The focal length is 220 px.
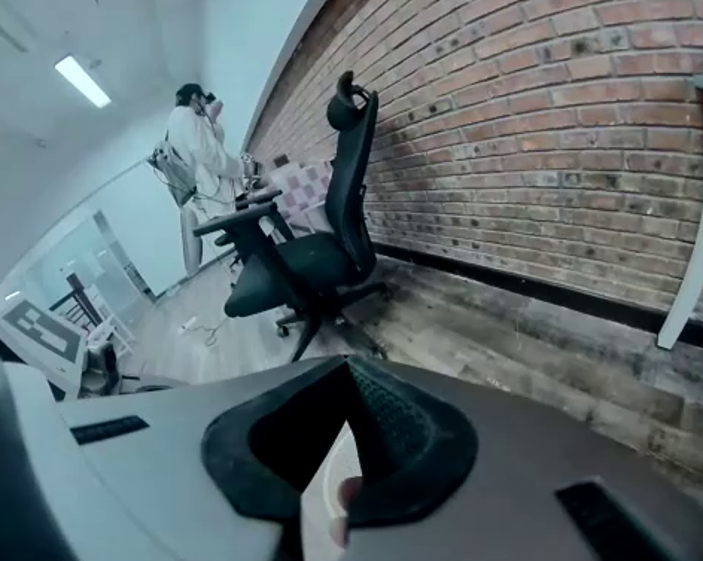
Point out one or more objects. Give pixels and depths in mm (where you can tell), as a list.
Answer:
- thin pale paper cup wall (323, 500)
- black office chair (313, 240): 1064 mm
- person (192, 164): 994 mm

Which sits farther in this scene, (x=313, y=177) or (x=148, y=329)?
(x=148, y=329)

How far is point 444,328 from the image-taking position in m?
0.88

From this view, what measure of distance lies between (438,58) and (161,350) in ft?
8.97

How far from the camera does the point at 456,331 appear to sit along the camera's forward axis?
847 mm

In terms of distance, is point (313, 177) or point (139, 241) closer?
point (313, 177)

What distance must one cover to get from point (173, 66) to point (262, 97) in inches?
96.03

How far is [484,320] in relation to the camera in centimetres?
82.0

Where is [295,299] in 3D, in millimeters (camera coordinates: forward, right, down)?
(695, -174, 63)

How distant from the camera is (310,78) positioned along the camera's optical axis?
37.61 inches

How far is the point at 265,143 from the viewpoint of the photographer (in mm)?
2110

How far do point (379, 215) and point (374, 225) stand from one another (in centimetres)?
12.2

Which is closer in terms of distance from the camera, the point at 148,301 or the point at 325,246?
the point at 325,246

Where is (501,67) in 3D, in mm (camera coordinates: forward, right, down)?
(380, 423, -566)

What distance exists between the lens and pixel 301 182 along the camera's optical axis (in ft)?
4.01

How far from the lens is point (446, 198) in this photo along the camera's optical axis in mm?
860

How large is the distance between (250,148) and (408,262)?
2.85 m

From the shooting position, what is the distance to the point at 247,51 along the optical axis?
963 mm
